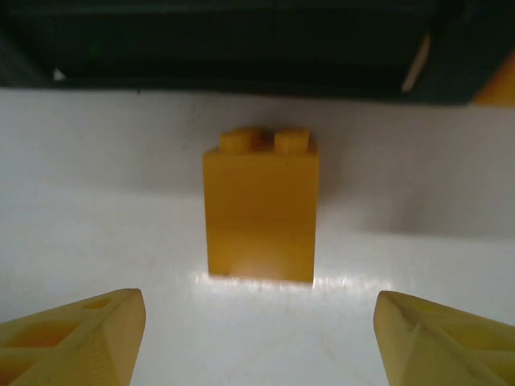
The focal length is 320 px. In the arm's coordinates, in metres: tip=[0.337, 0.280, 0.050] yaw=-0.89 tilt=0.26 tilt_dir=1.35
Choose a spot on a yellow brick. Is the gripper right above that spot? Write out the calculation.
Yellow brick: pixel (260, 178)
Going straight down, the gripper lands at: (274, 254)
Error right in the picture ~ -0.001 m
Error up in the picture ~ 0.038 m
Picture right, in the arm's axes = (cos(yaw), sin(yaw)) = (cos(-0.89), sin(-0.89)) = (0.629, -0.777)
Picture up, in the arm's axes = (-sin(yaw), cos(yaw)) = (0.777, 0.629)
Move = error right * picture right + error up * picture up = -0.001 * (0.629, -0.777) + 0.038 * (0.777, 0.629) = (0.029, 0.025) m
New position = tip + move = (0.337, 0.280) + (0.029, 0.025) = (0.366, 0.305) m
Distance to move = sqrt(0.029**2 + 0.025**2) = 0.038 m
Lined up (within 0.02 m)? 0.038 >= 0.02, so no
